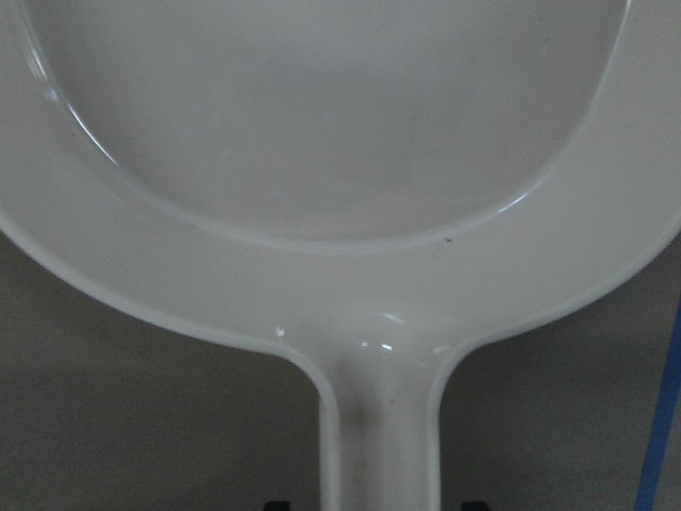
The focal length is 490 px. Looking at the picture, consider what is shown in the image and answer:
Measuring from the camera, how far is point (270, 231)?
0.179 meters

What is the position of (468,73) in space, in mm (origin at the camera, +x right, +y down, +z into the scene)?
(46, -66, 177)

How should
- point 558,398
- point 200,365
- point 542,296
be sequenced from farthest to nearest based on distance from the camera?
point 558,398
point 200,365
point 542,296

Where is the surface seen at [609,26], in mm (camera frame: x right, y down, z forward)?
(98, -85, 180)

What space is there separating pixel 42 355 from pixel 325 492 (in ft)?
0.396

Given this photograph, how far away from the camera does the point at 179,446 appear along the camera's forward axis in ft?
0.639

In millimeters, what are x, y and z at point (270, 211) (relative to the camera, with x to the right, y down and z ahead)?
(-25, -17, 178)

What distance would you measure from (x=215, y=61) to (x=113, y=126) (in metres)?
0.041

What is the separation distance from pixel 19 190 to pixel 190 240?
0.052 m

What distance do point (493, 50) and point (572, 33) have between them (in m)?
0.031

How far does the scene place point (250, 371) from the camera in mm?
192

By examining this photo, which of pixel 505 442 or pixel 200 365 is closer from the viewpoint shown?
pixel 200 365

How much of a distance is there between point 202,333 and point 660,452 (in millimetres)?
225

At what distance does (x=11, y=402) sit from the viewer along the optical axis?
180 millimetres

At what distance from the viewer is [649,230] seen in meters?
0.163

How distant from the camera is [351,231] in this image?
0.183 m

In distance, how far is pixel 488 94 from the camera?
0.593 feet

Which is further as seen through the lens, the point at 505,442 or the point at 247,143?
the point at 505,442

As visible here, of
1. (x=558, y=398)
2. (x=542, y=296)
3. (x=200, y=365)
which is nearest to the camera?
(x=542, y=296)

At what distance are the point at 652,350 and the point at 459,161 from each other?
129 millimetres

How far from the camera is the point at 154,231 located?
0.166 meters

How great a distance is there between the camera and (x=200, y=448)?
7.73 inches

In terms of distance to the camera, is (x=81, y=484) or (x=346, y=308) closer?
(x=346, y=308)
